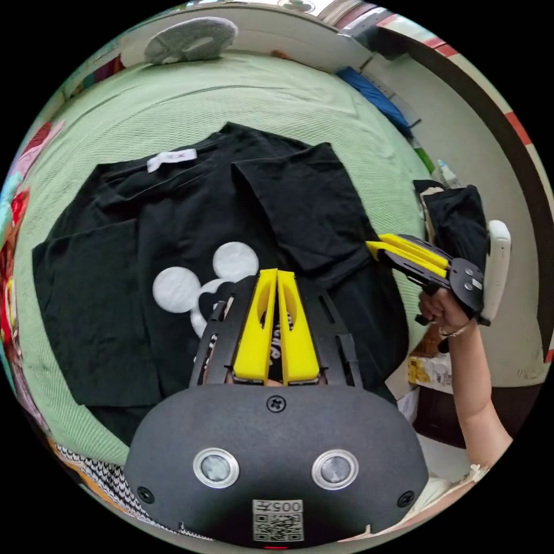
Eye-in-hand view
The spot at pixel <187, 183> sits 16.0 cm from the camera.
The distance from the camera to the spot at pixel <303, 143> is 22.9 cm.
The camera depth at the spot at pixel <184, 212> is 15.9 cm.
The range from the camera to the spot at pixel <166, 181> is 14.6 cm.
The segment joining the spot at pixel <166, 181> and the spot at pixel <187, 183> has a length of 2.8 cm.
